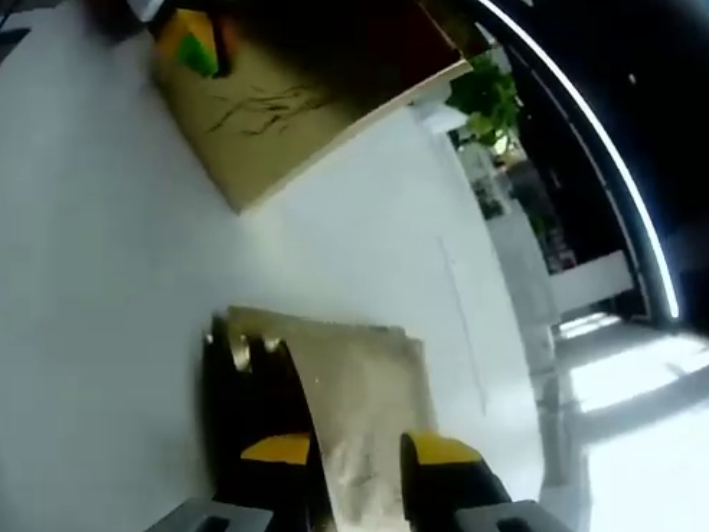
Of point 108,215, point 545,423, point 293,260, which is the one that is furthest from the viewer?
point 545,423

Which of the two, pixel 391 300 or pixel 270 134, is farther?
pixel 391 300

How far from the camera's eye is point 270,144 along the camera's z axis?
15.0 centimetres

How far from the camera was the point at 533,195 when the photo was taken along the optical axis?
4658mm

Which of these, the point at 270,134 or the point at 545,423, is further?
the point at 545,423

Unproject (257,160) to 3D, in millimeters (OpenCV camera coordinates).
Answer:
(-54, -59, 157)

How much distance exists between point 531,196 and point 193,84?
568.2 centimetres

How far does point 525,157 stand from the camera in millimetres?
4621

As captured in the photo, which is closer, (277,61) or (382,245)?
(277,61)

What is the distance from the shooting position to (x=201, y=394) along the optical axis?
0.12m

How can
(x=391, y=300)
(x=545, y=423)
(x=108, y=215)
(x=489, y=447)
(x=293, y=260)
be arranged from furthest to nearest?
1. (x=545, y=423)
2. (x=489, y=447)
3. (x=391, y=300)
4. (x=293, y=260)
5. (x=108, y=215)

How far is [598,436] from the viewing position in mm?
1394

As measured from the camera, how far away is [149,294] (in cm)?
12.3

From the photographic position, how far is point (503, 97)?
663mm

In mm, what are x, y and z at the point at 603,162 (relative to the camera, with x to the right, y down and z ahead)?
(3848, -1755, 3406)

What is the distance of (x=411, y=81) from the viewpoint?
0.11 m

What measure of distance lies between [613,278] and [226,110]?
19.624ft

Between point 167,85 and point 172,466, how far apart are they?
0.730 feet

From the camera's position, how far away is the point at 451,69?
0.10 metres

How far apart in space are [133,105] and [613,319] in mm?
6273

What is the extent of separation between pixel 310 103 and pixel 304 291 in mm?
126

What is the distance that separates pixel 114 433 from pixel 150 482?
0.088 feet

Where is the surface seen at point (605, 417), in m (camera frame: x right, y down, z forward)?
(2.021, 1.139, 1.587)
